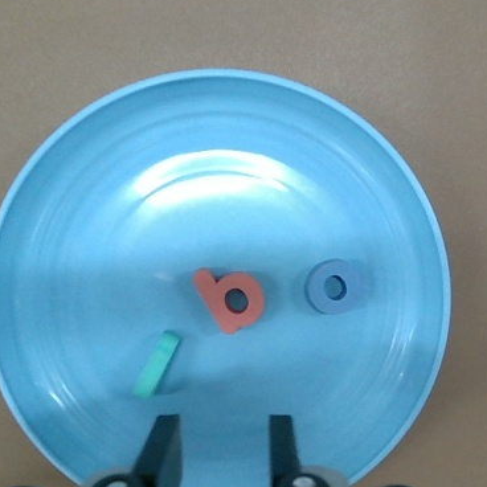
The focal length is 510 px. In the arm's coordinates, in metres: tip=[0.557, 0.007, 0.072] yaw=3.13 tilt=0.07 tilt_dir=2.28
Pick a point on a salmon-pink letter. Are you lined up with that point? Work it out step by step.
Salmon-pink letter: pixel (226, 301)
Spot straight below the gripper: (225, 362)
Offset right in the image ≈ 0.002 m
Offset up in the image ≈ 0.029 m
Image right, in the arm's axes = (cos(yaw), sin(yaw)) = (cos(3.13), sin(3.13)) = (-1.000, 0.012)
Image up, in the arm's axes = (-sin(yaw), cos(yaw)) = (-0.012, -1.000)
Move = offset right × image right + offset up × image up = 0.002 × (-1.000, 0.012) + 0.029 × (-0.012, -1.000) = (-0.002, -0.029) m
Goal = tip + move = (0.557, 0.007) + (-0.002, -0.029) = (0.555, -0.022) m
Distance to move = √((-0.002)² + (-0.029)²) = 0.029 m
Lined up (within 0.02 m)? 0.029 ≥ 0.02, so no
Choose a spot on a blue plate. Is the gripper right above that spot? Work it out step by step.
Blue plate: pixel (68, 246)
Spot straight below the gripper: (225, 362)
Offset right in the image ≈ -0.068 m
Offset up in the image ≈ 0.056 m
Image right, in the arm's axes = (cos(yaw), sin(yaw)) = (cos(3.13), sin(3.13)) = (-1.000, 0.012)
Image up, in the arm's axes = (-sin(yaw), cos(yaw)) = (-0.012, -1.000)
Move = offset right × image right + offset up × image up = -0.068 × (-1.000, 0.012) + 0.056 × (-0.012, -1.000) = (0.067, -0.057) m
Goal = tip + move = (0.557, 0.007) + (0.067, -0.057) = (0.624, -0.050) m
Distance to move = √(0.067² + (-0.057)²) = 0.088 m
Lined up (within 0.02 m)? 0.088 ≥ 0.02, so no
